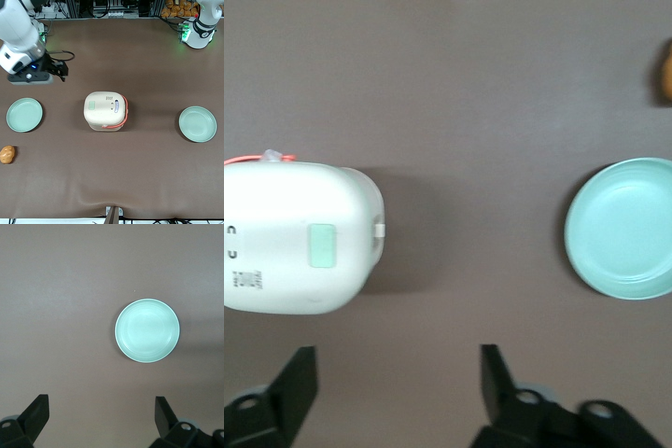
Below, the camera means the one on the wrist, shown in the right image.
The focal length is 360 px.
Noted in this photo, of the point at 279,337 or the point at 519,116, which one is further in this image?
the point at 279,337

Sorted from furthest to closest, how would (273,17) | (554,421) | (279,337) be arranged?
(279,337) → (273,17) → (554,421)

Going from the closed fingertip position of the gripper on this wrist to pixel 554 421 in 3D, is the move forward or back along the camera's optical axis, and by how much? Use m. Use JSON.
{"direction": "back", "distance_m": 0.057}

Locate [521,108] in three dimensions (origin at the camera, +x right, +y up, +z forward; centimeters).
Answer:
(10.2, 16.2, 51.2)

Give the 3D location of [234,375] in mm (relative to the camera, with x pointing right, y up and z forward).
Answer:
(-349, -249, 562)

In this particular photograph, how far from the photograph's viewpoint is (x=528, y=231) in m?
0.535

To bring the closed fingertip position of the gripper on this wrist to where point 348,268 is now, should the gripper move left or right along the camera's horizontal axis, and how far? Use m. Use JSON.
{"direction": "left", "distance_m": 0.083}

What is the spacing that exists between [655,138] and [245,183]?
526 millimetres

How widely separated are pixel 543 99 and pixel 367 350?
18.02 inches

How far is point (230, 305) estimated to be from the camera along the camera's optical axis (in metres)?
0.374

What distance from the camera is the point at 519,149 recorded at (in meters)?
0.520

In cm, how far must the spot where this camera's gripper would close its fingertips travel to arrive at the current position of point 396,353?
43.7

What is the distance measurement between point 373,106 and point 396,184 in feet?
0.383

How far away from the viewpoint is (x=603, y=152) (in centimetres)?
52.0

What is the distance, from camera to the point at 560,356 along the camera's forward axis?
0.561 metres

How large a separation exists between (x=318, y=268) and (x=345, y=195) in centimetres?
8.1

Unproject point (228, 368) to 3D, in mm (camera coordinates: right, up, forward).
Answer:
(-359, -238, 560)

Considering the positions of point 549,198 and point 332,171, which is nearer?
point 332,171

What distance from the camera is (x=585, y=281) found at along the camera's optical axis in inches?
20.61

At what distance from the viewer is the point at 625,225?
0.523 metres

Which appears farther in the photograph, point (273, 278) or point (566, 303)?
point (566, 303)

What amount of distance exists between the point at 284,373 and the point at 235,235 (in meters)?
0.281

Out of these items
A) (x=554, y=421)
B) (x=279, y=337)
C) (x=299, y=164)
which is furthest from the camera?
(x=279, y=337)

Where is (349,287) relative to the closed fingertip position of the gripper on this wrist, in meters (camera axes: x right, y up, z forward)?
(-0.085, -0.015, 0.225)

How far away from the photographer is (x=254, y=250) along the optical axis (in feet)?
1.145

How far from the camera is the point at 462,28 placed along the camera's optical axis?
0.497 m

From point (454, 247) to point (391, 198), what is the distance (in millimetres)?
119
